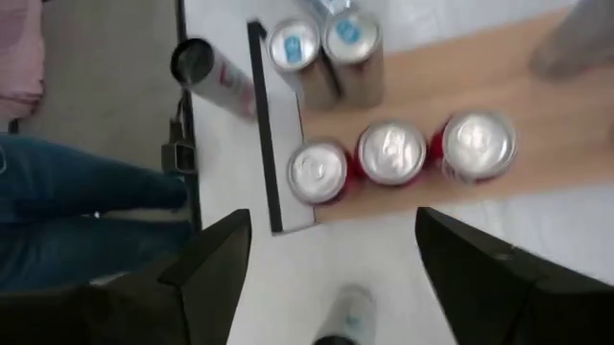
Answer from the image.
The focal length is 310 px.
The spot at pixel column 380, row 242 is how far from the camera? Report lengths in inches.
16.2 inches
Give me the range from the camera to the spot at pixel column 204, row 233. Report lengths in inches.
3.1 inches
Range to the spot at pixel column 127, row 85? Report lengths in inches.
57.7 inches
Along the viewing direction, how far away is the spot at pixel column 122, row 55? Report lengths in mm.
1498 millimeters
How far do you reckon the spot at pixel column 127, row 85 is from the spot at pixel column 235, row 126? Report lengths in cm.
127.1 centimeters
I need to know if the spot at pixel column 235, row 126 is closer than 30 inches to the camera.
yes
